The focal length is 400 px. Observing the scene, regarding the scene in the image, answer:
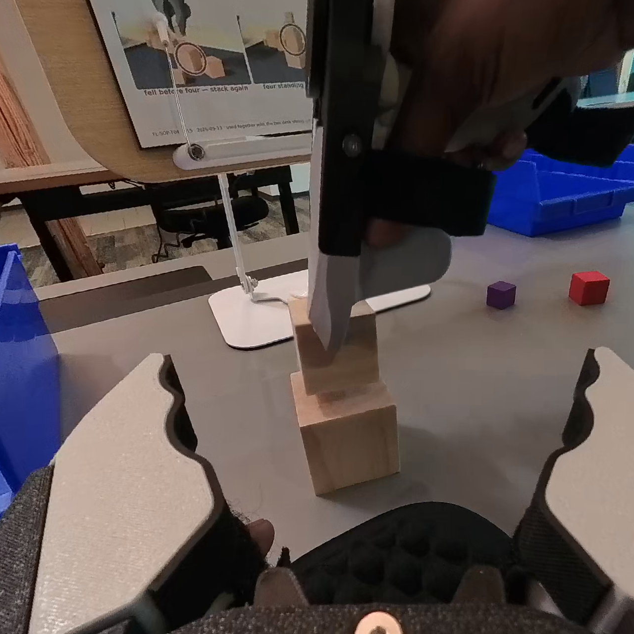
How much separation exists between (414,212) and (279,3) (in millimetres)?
311

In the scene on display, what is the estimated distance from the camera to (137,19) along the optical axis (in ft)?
1.10

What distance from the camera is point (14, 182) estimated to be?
1.59m

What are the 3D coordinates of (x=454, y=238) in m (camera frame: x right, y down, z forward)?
(0.217, -0.118, 0.603)

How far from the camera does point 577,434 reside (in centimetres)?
8.3

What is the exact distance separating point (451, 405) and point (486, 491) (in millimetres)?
76

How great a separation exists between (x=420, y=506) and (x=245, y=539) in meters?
0.08

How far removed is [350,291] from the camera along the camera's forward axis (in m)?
0.16

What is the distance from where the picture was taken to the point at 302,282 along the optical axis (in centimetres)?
49.8

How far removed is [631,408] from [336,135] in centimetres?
10.9

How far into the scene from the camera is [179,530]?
6.8cm

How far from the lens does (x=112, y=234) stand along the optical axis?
4316mm

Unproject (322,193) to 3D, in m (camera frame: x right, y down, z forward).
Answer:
(0.004, -0.039, 0.137)

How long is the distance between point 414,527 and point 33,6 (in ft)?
1.30

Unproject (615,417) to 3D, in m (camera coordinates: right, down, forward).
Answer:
(0.067, 0.022, 0.077)

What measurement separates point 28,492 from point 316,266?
10.7 centimetres

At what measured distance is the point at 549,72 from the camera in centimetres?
13.6

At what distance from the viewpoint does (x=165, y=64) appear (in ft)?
1.12
